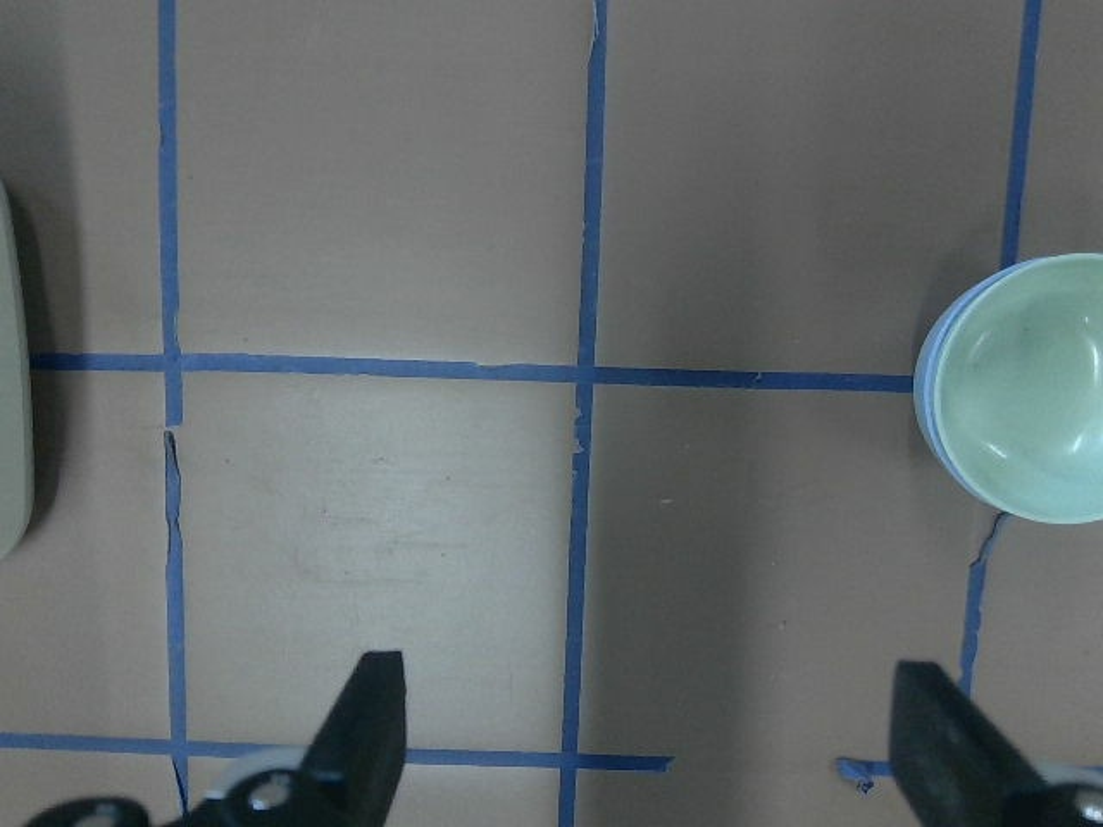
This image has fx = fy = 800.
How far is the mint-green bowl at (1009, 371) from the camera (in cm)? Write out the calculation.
Actual size ≈ 12.8 cm
Edge pixels: (1009, 267), (1009, 510)
Size in the image = 510 - 267 = 243 px
Distance from the camera = focal length · actual size / size in the image = 800 · 12.8 / 243 = 42.1 cm
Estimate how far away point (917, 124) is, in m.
0.449
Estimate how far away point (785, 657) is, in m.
0.487
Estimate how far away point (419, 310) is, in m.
0.464
